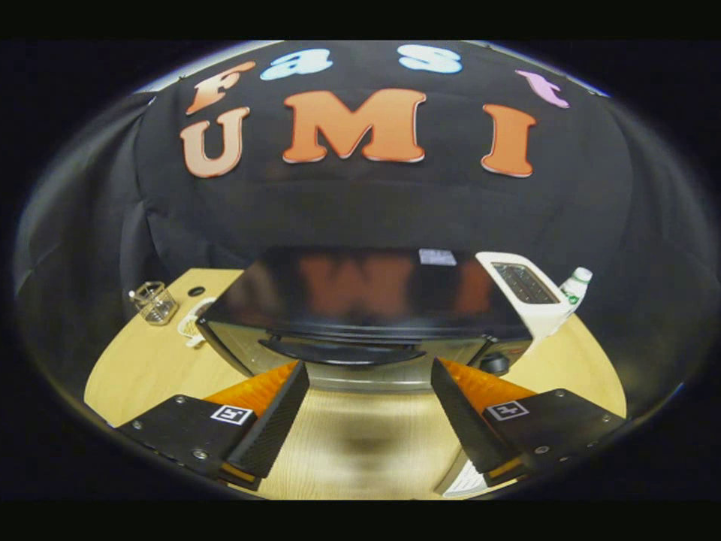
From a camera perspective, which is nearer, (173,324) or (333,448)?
(333,448)

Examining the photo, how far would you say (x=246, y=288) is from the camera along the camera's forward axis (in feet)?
0.98

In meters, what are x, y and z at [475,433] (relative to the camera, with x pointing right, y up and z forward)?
(0.044, -0.072, 0.067)

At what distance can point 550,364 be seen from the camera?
0.35 meters

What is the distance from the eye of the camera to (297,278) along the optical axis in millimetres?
321

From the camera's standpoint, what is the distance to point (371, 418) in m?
0.30

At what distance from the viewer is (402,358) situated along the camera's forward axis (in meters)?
0.21

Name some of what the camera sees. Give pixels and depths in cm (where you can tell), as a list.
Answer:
- small white bottle [574, 288]: 34.7 cm
- clear glass jar [155, 301]
- black toaster oven [362, 296]: 28.0 cm
- round knob [495, 364]: 21.3 cm
- white toaster [529, 294]: 35.8 cm
- wooden table [137, 368]

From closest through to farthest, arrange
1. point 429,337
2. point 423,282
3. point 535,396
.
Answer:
point 535,396, point 429,337, point 423,282

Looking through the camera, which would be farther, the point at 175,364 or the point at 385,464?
the point at 175,364

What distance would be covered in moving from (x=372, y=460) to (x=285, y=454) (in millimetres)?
122

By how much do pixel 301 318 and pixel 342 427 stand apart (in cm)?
21.1

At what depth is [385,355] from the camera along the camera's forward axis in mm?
215

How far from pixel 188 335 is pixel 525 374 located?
2.376 ft

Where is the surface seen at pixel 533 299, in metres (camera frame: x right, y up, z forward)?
(0.297, -0.054, 0.345)

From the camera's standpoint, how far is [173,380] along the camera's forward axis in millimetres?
342

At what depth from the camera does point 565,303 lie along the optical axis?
0.31 m

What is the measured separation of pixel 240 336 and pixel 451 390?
23.0 cm
